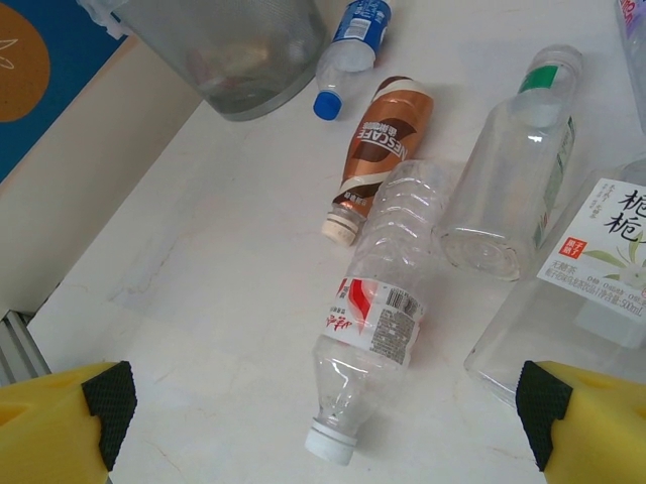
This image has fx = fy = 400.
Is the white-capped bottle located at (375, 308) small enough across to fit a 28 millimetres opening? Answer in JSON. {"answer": false}
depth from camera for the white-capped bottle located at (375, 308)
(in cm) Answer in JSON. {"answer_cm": 26.2}
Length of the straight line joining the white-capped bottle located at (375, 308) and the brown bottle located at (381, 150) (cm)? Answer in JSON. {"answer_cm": 15.8}
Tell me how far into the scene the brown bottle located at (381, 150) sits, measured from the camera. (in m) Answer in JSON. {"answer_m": 0.356}
